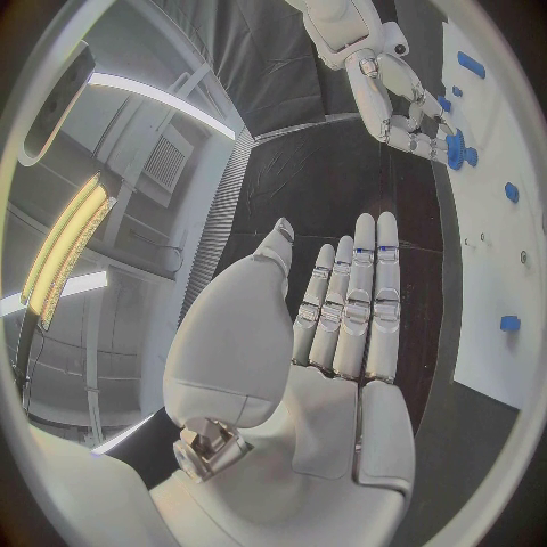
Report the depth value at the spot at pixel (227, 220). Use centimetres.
115 cm
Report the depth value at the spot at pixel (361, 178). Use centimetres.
64 cm
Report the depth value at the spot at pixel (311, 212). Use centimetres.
76 cm
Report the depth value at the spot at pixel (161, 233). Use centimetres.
161 cm
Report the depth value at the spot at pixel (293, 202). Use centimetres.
82 cm
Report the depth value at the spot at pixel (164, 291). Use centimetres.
147 cm
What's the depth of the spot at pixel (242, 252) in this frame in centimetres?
97 cm
